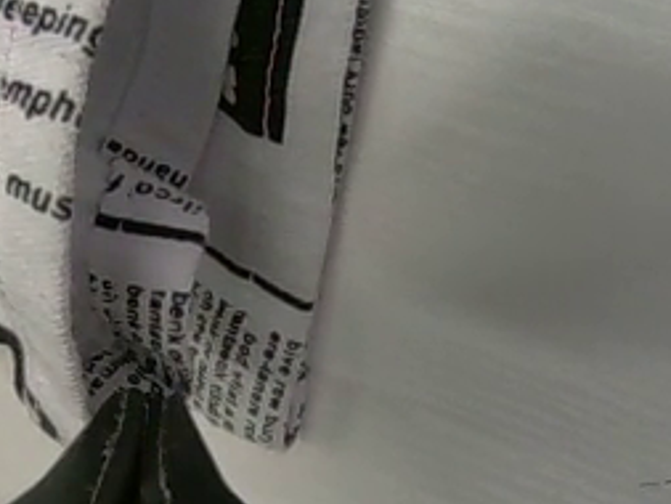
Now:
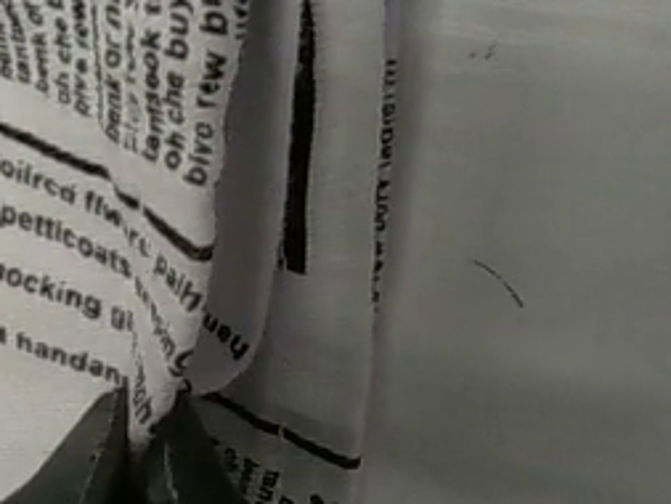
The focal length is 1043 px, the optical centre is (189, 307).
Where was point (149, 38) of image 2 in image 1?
out of view
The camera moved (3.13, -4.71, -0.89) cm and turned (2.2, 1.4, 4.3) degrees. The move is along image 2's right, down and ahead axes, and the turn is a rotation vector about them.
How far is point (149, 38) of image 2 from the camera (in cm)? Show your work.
In image 1: out of view, so can't triangulate
Estimated depth ≈ 12.0 cm
